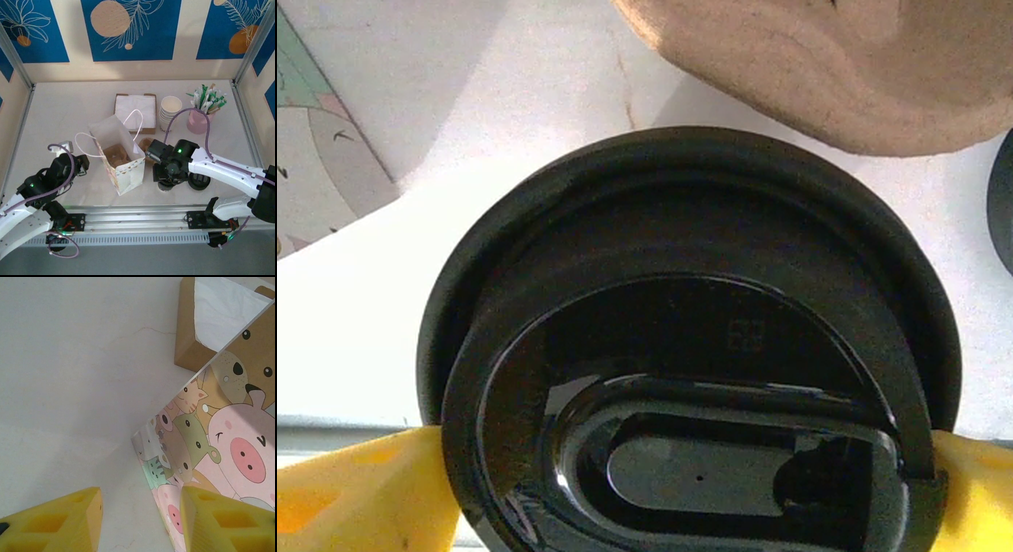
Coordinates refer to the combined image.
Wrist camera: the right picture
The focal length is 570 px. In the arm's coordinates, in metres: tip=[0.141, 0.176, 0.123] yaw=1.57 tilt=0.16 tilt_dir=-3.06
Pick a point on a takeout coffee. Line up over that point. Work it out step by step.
Takeout coffee: at (695, 385)
Where the gripper would land: (685, 458)
Error right in the image ≈ 0.001 m
Error up in the image ≈ 0.021 m
Image right, in the arm's axes = (cos(yaw), sin(yaw)) = (cos(1.57), sin(1.57)) = (0.001, 1.000)
Image up, in the arm's axes = (-sin(yaw), cos(yaw)) = (-1.000, 0.001)
Move = error right * image right + error up * image up = 0.001 * (0.001, 1.000) + 0.021 * (-1.000, 0.001) = (-0.021, 0.001) m
New position = tip + move = (0.141, 0.176) + (-0.021, 0.001) = (0.120, 0.177) m
Length of the move = sqrt((-0.021)^2 + 0.001^2) = 0.021 m
Already lined up (within 0.02 m)? 0.021 >= 0.02, so no
